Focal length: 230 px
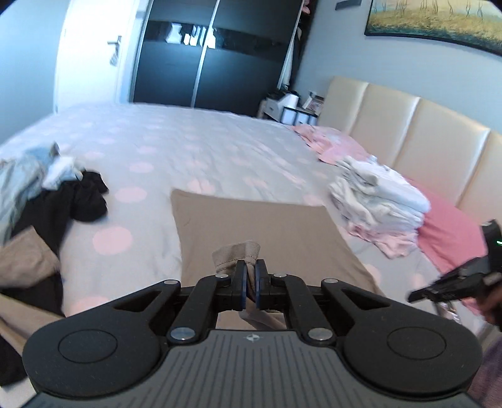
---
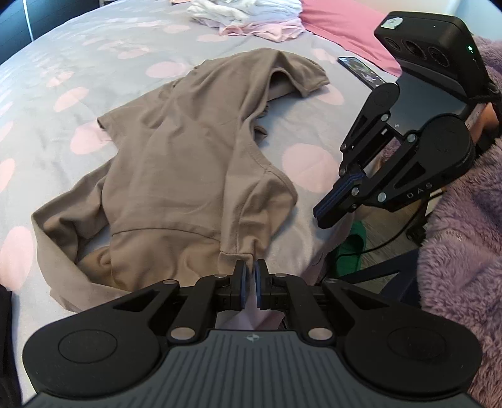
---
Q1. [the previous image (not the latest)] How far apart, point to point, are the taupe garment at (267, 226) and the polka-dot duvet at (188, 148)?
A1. 48 cm

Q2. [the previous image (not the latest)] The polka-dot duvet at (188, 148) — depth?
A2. 81 cm

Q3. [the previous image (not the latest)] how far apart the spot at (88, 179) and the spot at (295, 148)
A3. 100 cm

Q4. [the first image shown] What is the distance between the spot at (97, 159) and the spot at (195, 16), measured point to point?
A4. 219 cm

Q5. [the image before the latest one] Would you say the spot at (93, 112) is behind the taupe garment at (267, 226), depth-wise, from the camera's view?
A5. yes

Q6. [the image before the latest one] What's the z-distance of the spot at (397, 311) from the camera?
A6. 6 cm

